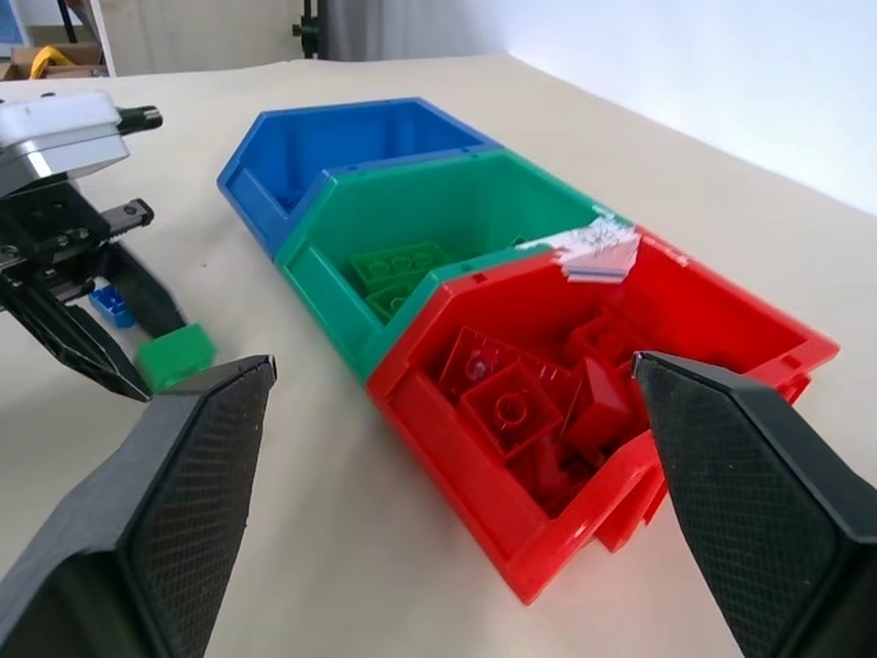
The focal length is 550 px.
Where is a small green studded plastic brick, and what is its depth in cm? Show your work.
Position in the image: (184, 352)
Edge pixels: (141, 373), (208, 340)
Size in the image = √((208 − 141)² + (373 − 340)²) = 75 px
Real size ≈ 3.4 cm
Depth = focal length × real size ÷ size in the image = 550 × 3.4 ÷ 75 = 24.9 cm
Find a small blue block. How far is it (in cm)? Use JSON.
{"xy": [107, 300], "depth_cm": 30.1}
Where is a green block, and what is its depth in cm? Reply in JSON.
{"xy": [476, 204], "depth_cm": 38.1}
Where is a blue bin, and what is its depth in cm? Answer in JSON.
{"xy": [293, 150], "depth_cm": 41.0}
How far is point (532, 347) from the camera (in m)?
0.29
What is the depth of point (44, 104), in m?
0.21
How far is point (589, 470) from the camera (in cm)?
24.3
